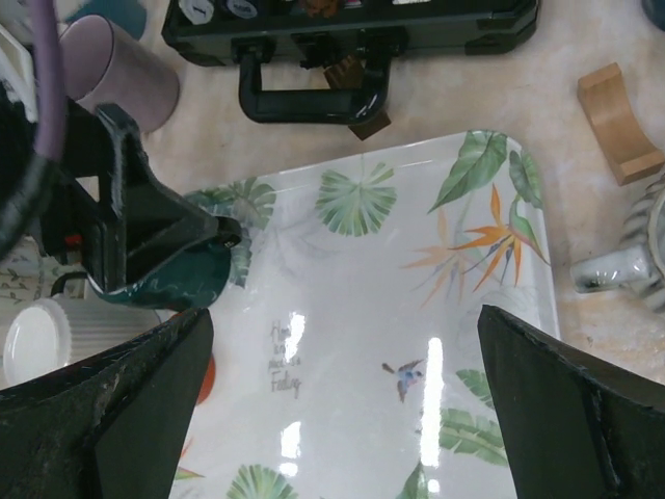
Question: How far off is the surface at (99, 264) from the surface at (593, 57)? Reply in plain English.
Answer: Around 35.3 cm, point to point.

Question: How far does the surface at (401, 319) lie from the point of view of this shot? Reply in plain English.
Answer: It's about 34.0 cm away.

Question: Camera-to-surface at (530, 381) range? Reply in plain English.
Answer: Its depth is about 10.4 cm.

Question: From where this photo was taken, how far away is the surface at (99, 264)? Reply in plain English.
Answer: Depth: 24.2 cm.

